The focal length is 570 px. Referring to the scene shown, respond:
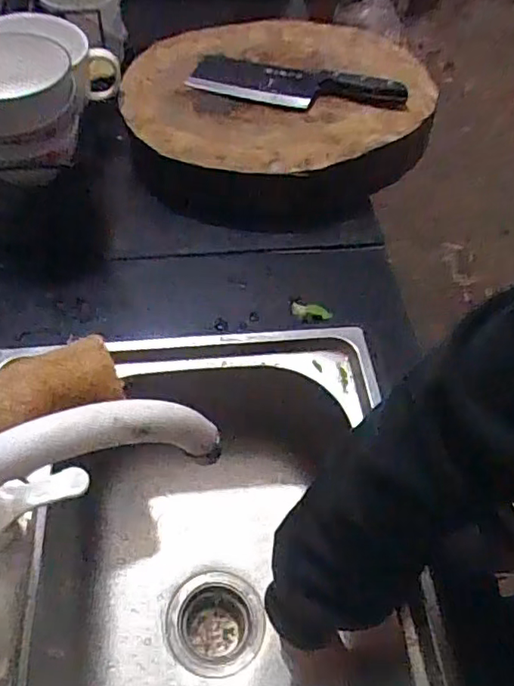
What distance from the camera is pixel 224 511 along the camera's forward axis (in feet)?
2.311

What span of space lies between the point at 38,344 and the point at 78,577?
0.275 meters

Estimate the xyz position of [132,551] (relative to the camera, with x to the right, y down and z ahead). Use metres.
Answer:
(-0.151, 0.254, 0.674)

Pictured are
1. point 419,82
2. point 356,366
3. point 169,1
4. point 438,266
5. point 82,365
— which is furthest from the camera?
point 438,266

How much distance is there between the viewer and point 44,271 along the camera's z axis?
0.680m

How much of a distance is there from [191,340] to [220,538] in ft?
0.827

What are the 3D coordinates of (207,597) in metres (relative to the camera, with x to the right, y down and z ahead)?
(-0.058, 0.299, 0.653)

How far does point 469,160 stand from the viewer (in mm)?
1894

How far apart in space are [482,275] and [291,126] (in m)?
1.148

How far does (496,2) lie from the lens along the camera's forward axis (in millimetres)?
2147

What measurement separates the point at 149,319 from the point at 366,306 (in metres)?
0.259

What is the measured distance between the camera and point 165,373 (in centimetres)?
63.5

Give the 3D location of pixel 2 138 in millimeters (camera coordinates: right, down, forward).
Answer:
(-273, -219, 603)

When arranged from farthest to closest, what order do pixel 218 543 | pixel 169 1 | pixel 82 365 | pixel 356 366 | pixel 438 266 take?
pixel 438 266, pixel 169 1, pixel 218 543, pixel 356 366, pixel 82 365

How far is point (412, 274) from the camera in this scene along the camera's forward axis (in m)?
1.709

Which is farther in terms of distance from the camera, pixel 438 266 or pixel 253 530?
pixel 438 266

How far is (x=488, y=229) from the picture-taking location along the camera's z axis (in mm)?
1784

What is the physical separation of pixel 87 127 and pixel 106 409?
61.0cm

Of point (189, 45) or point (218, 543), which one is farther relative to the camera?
point (189, 45)

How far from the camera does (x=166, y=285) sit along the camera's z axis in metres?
0.698

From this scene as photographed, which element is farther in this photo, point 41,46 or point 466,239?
point 466,239

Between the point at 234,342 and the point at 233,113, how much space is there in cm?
33.7

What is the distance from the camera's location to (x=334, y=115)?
75.5 centimetres
